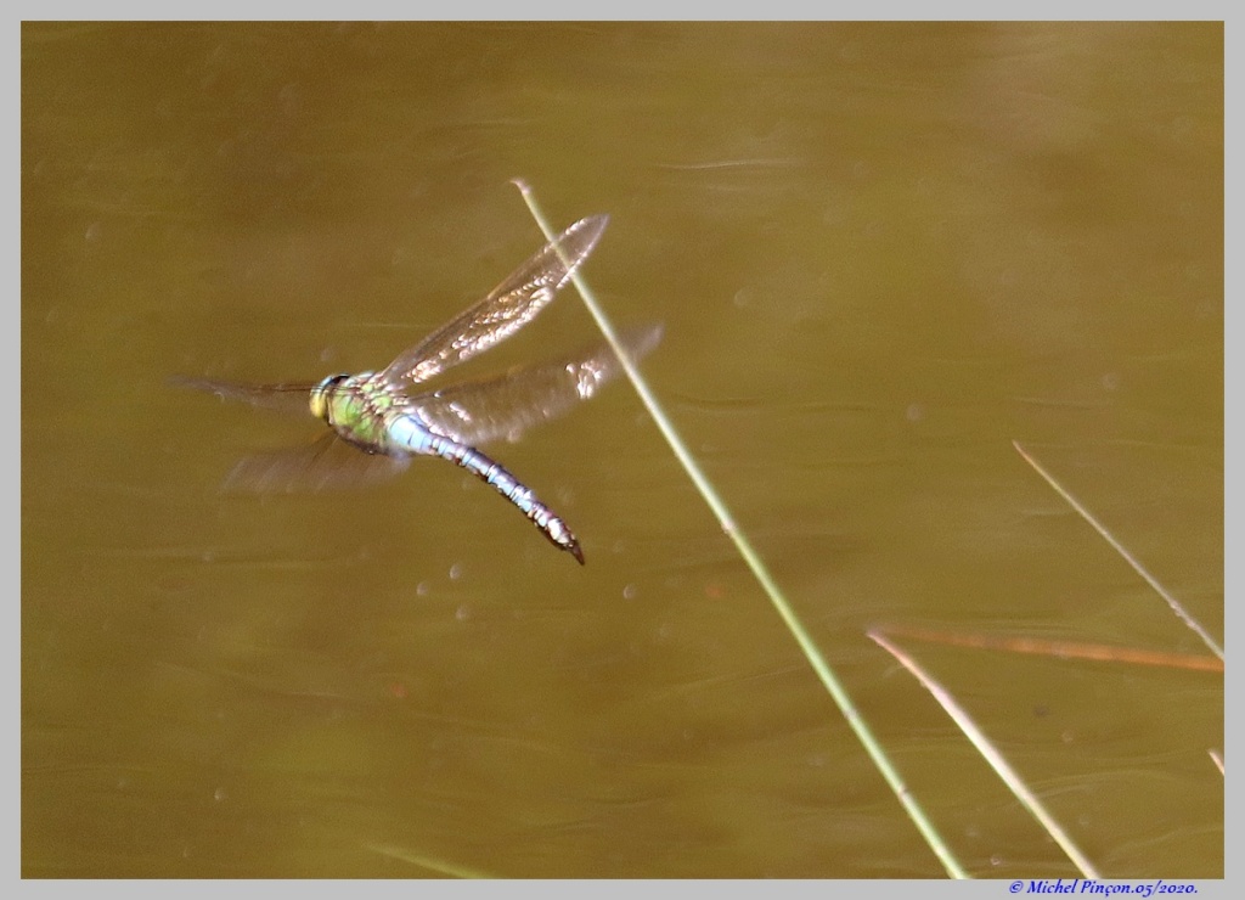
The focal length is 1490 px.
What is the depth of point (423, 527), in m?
0.292
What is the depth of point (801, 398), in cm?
29.0
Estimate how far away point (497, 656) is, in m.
0.291
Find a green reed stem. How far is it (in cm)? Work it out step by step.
Position in the image: (754, 563)
Opposite edges: (514, 179), (957, 877)
Span in pixels = √((957 - 514)² + (877 - 179)²) = 827 px
Real span ≈ 16.0 cm
Depth = focal length × real span / span in pixels = 1490 × 16.0 / 827 = 28.8 cm
